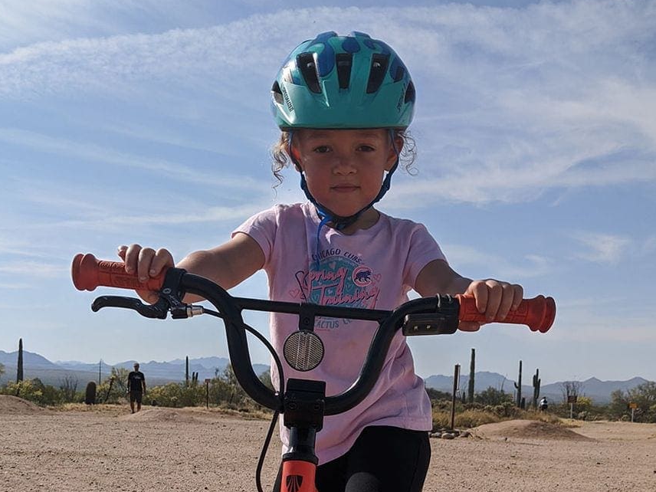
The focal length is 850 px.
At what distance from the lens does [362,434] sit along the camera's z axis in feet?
10.8

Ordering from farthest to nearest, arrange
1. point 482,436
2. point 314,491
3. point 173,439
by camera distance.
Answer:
point 482,436, point 173,439, point 314,491

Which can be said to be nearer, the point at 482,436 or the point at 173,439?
the point at 173,439

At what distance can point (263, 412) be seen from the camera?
30783 mm

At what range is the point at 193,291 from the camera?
7.93ft

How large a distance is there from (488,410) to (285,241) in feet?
117

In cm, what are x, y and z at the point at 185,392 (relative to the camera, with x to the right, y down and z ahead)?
(-658, 679, 3904)

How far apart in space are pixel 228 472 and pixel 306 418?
9225 millimetres

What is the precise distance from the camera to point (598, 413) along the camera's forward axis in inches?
2090

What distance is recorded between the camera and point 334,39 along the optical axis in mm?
3632

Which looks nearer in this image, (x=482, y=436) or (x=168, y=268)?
(x=168, y=268)

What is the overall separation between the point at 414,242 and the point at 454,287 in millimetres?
370

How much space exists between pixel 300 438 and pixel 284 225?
1.80m

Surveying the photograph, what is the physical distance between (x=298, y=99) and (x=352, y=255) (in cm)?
69

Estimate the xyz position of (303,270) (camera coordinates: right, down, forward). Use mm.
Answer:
(-106, 105, 3582)

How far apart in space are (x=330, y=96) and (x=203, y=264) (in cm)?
85

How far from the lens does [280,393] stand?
2129 mm

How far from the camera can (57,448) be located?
490 inches

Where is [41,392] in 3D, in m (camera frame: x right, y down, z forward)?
(-12.66, 6.49, 37.21)

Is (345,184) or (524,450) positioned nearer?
(345,184)

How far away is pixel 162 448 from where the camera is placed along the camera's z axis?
1318 centimetres

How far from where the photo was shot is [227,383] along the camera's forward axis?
1677 inches

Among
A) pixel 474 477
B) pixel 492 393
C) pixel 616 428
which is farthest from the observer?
pixel 492 393
